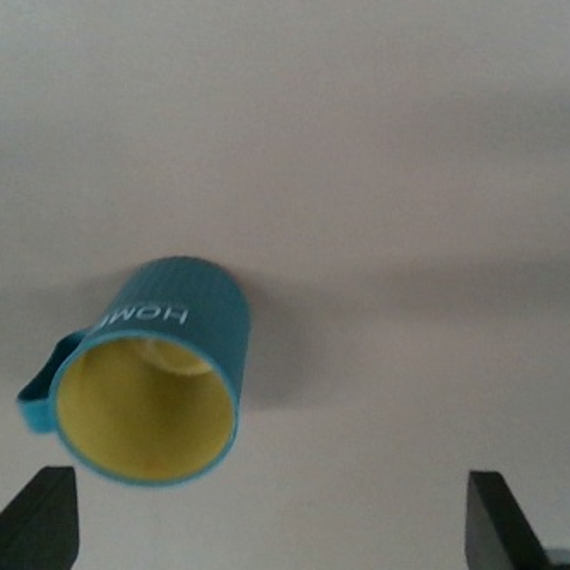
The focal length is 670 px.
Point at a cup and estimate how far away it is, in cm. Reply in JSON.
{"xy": [156, 370], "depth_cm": 38.8}
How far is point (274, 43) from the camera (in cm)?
32.5
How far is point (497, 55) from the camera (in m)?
0.327
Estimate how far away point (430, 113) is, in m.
0.337
